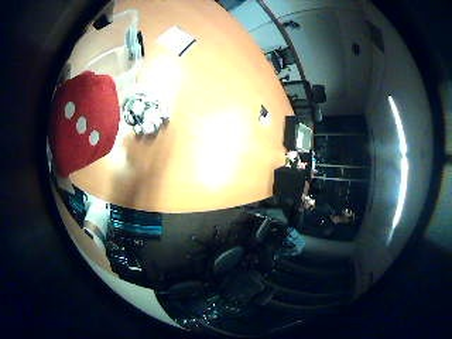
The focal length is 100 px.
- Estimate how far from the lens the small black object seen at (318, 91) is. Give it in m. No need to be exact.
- 1.13m.
